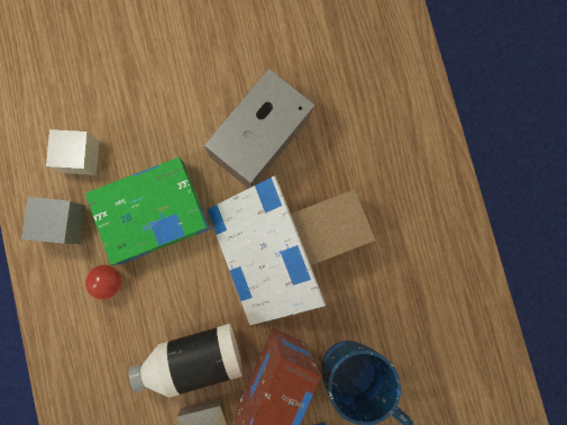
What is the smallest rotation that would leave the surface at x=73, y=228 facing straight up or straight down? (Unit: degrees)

90

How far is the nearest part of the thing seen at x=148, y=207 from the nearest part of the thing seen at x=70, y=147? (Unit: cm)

3

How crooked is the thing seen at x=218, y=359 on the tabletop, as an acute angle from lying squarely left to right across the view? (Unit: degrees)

16

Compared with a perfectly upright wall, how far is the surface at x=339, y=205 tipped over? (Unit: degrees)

90

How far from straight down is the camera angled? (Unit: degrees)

6

